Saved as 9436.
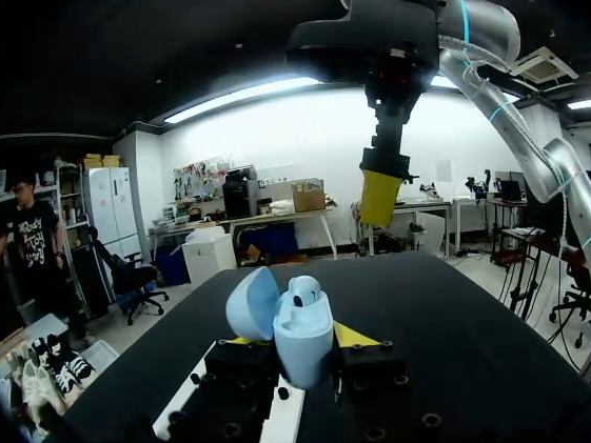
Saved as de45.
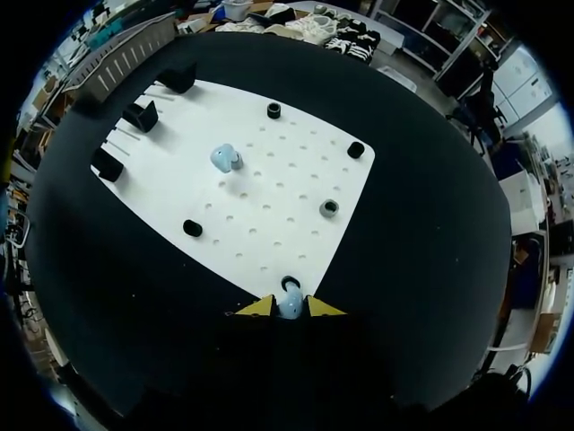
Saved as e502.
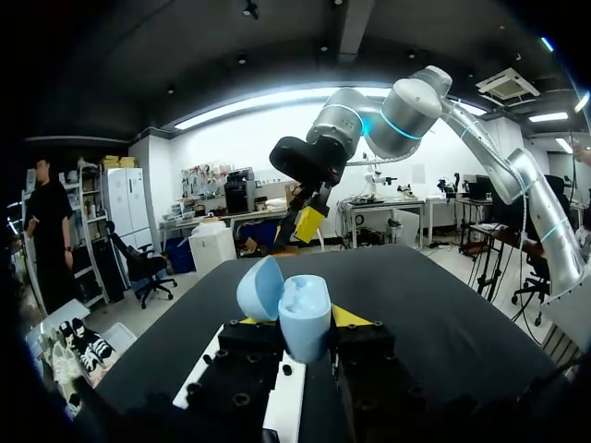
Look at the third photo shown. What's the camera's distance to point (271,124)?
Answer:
about 2.86 m
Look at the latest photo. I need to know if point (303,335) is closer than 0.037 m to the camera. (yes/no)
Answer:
no
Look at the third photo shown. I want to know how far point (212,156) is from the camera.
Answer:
about 3.01 m
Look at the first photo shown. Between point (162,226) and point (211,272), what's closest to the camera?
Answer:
point (211,272)
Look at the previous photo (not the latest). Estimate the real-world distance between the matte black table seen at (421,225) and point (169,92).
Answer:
about 0.32 m
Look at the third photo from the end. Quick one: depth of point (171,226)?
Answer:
about 2.99 m
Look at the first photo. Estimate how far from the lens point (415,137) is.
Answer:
about 2.66 m
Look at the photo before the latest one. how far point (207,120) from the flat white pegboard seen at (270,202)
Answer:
about 0.10 m
